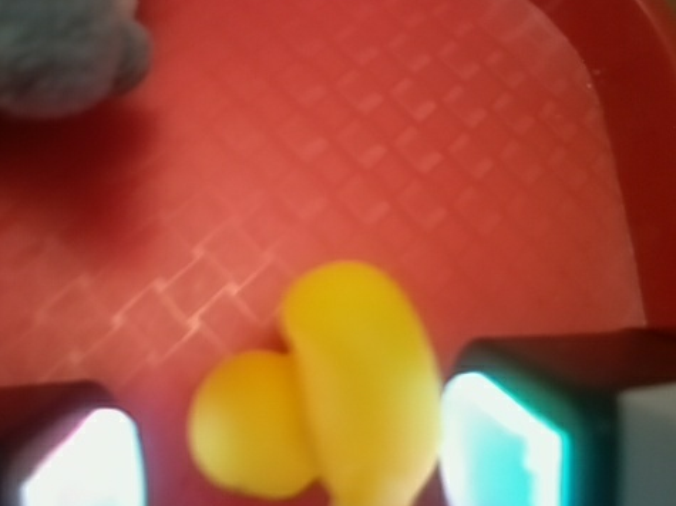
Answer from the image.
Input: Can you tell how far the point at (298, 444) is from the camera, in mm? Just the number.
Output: 61
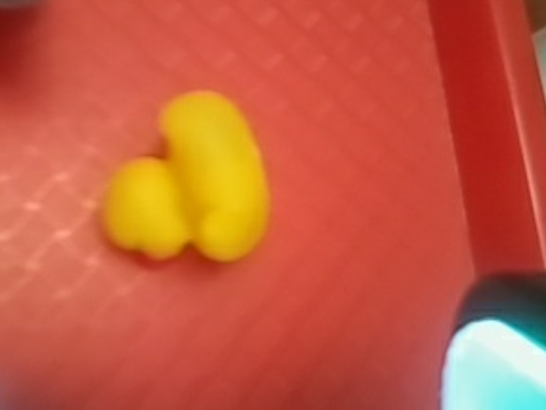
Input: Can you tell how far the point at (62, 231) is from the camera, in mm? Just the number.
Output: 124
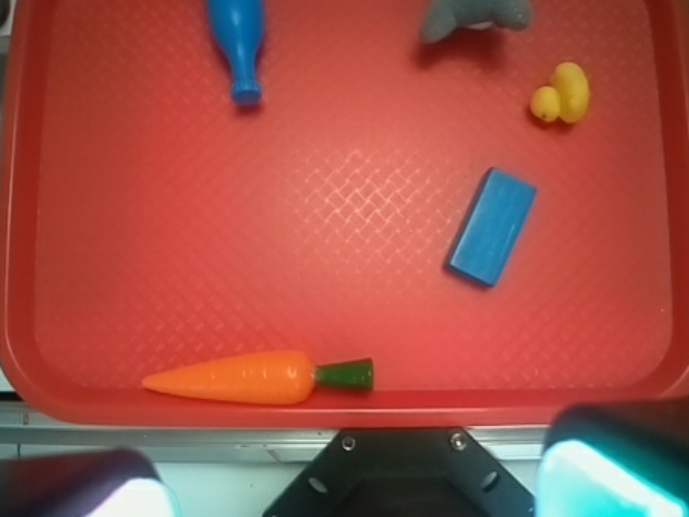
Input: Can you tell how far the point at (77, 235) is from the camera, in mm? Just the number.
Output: 292
